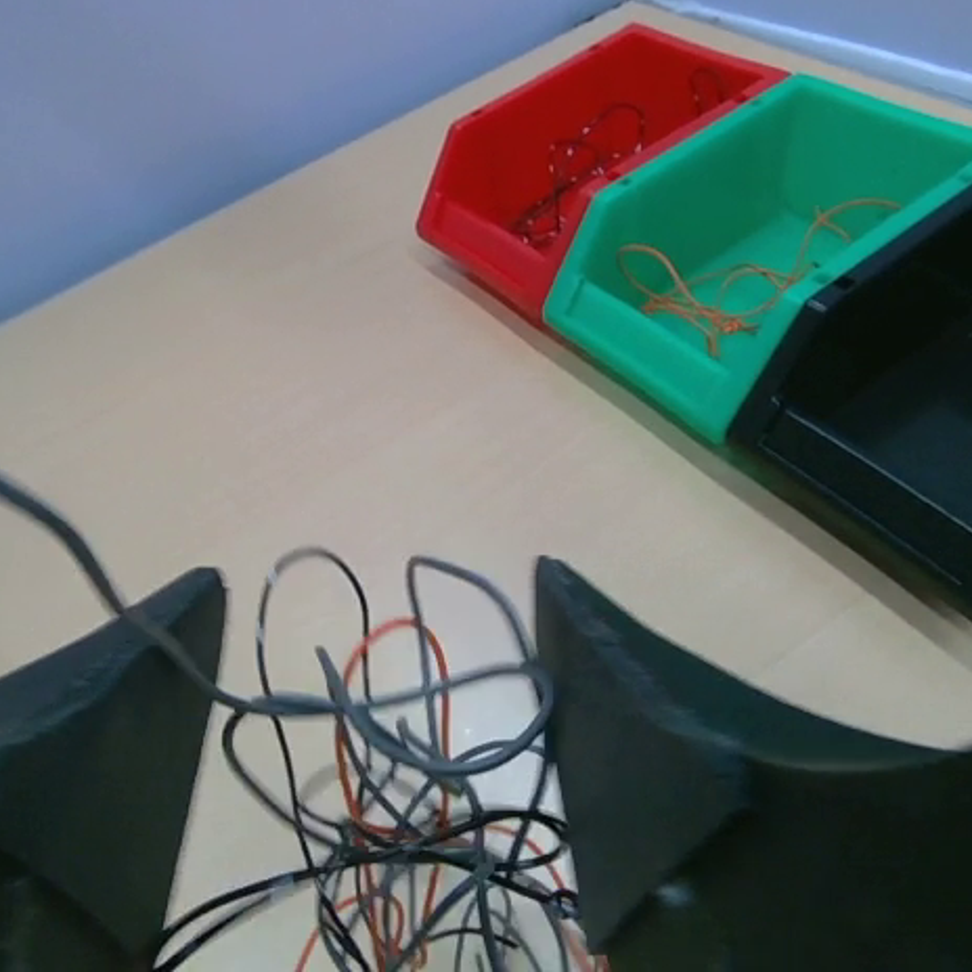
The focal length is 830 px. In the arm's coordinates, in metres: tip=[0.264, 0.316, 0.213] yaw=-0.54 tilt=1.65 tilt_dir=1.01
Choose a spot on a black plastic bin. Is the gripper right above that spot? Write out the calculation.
Black plastic bin: at (912, 396)
Spot straight below the gripper: (508, 911)
Gap right in the image ≈ 0.205 m
Gap up in the image ≈ 0.194 m
Image right, in the arm's axes = (cos(yaw), sin(yaw)) = (cos(-0.54), sin(-0.54)) = (0.858, -0.514)
Image up, in the arm's axes = (-sin(yaw), cos(yaw)) = (0.514, 0.858)
Move = gap right * image right + gap up * image up = 0.205 * (0.858, -0.514) + 0.194 * (0.514, 0.858) = (0.276, 0.061) m
Target = tip + move = (0.264, 0.316) + (0.276, 0.061) = (0.540, 0.377) m
Distance to move = sqrt(0.276^2 + 0.061^2) = 0.283 m
Lined up (within 0.02 m)? 0.283 >= 0.02, so no
